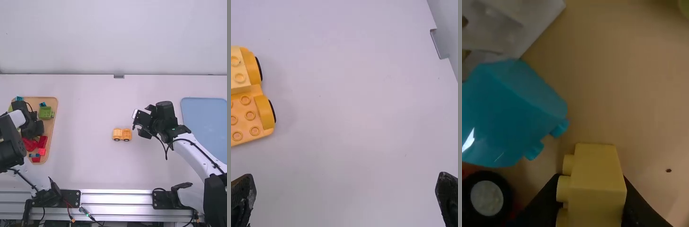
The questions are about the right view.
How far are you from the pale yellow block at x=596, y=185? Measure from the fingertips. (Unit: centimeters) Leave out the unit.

3.4

